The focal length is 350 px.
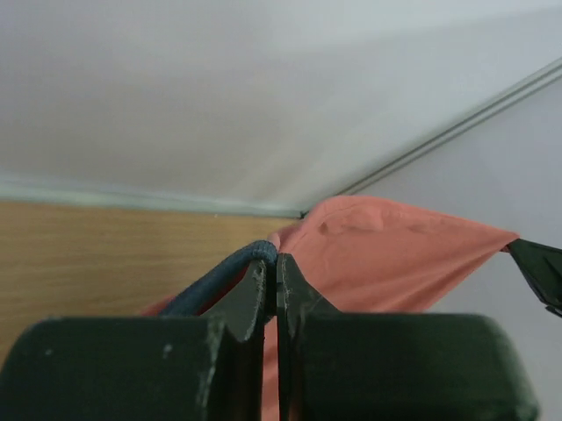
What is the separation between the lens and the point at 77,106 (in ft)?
1.359

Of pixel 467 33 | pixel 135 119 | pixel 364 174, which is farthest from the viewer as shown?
pixel 364 174

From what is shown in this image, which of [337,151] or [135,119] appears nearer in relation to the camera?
[135,119]

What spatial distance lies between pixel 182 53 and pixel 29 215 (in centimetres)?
35.6

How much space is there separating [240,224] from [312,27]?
0.529m

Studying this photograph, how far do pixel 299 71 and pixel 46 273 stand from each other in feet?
1.556

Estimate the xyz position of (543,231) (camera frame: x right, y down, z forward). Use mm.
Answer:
(540, 38, 702)

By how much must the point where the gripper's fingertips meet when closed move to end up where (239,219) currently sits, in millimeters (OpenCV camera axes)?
(-104, 0, 719)

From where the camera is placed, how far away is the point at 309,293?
0.307ft

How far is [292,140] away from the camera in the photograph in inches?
25.84

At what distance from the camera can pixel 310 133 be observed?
655mm

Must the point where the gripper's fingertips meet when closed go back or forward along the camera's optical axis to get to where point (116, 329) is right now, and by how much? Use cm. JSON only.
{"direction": "back", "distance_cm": 11.7}

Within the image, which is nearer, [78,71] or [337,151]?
[78,71]

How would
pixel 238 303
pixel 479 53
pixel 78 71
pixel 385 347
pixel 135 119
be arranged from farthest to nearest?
1. pixel 479 53
2. pixel 135 119
3. pixel 78 71
4. pixel 238 303
5. pixel 385 347

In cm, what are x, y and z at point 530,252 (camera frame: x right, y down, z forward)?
(28.2, 4.5, 38.6)

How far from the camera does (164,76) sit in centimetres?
41.8

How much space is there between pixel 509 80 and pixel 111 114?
2.469 ft

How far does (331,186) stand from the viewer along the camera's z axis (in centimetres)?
94.4

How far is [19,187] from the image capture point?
507 mm

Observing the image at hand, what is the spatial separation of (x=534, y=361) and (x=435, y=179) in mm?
437

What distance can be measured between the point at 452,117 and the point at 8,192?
866mm

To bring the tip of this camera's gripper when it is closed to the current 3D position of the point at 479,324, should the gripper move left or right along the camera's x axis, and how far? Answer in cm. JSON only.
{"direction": "right", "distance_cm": 2.3}

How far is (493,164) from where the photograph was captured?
2.521 feet

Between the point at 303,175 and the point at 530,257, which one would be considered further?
the point at 303,175

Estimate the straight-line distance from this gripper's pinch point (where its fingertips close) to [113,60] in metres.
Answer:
0.344

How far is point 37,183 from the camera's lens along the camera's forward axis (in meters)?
0.518

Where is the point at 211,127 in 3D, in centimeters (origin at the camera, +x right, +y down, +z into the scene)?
(-11.1, -13.3, 53.9)
